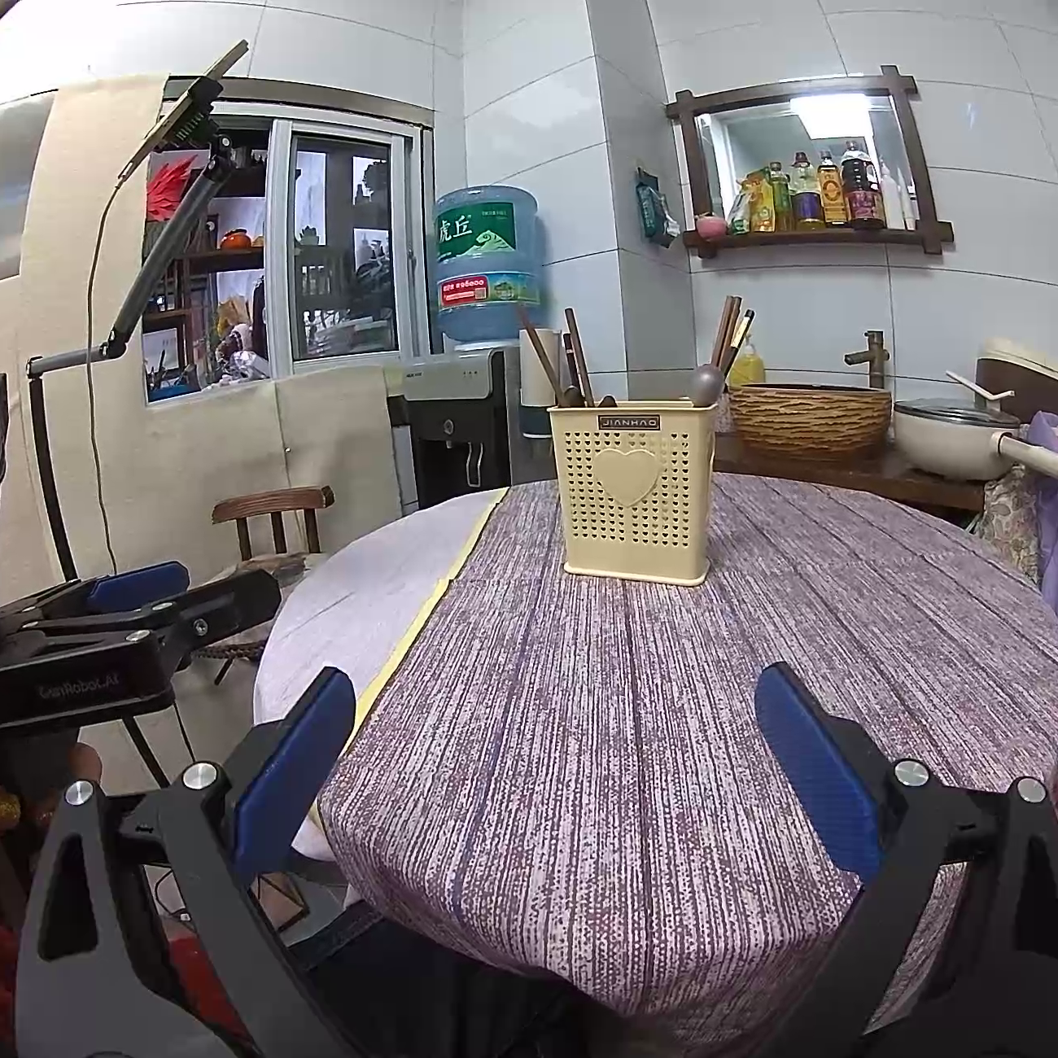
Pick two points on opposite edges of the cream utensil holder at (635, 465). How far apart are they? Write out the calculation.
Physical size ≈ 13.2 cm
Opposite edges: (560, 493), (709, 493)
Apparent size = 709 − 560 = 149 px
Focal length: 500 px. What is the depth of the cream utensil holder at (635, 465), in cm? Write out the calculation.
Depth = focal length × physical size / apparent size = 500 × 13.2 / 149 = 44.3 cm
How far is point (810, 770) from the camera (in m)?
0.083
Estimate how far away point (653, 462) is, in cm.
40.4
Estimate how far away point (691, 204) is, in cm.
121.5
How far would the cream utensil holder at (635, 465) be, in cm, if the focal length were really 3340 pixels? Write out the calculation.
Depth = focal length × physical size / apparent size = 3340 × 13.2 / 149 = 295.9 cm
